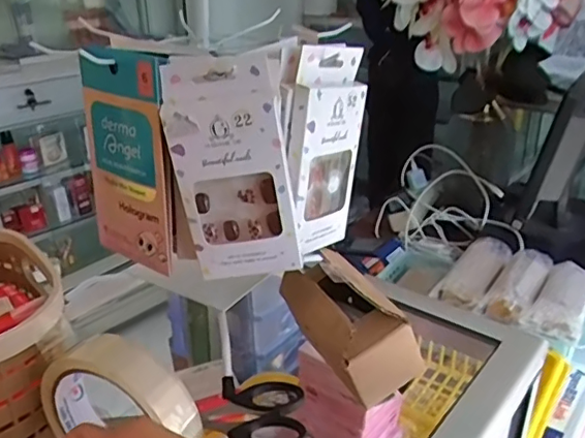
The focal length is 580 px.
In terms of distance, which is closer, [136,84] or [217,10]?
[136,84]

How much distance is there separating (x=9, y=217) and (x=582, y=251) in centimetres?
152.3

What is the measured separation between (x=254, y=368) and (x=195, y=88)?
0.48 m

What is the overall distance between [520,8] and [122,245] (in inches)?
36.31

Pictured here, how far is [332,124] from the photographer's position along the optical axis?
395mm

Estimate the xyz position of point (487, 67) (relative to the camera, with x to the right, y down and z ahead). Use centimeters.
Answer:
(39.1, -30.4, 117.1)

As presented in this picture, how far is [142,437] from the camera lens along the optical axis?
0.820 ft

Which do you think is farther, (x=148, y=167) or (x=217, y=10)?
(x=217, y=10)

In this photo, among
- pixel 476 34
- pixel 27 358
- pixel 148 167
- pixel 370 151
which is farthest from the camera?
pixel 370 151

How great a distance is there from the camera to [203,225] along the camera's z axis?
0.38 m

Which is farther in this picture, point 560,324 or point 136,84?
point 560,324

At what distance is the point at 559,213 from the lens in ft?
3.33

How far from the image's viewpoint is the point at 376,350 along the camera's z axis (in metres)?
0.38

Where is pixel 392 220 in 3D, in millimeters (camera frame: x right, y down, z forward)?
(200, 3, 1172)

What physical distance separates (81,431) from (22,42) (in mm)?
1973

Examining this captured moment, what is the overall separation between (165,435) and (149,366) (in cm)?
5.8

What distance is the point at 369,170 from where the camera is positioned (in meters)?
2.87

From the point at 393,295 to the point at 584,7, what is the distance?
0.98 metres

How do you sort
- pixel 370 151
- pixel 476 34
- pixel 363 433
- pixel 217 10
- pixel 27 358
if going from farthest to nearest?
pixel 370 151, pixel 217 10, pixel 476 34, pixel 363 433, pixel 27 358

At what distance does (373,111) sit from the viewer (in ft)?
8.58

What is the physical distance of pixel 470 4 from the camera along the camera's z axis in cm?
102.0

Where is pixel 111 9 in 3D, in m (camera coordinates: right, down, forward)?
(-0.709, -0.818, 2.280)

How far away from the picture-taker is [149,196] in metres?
0.38
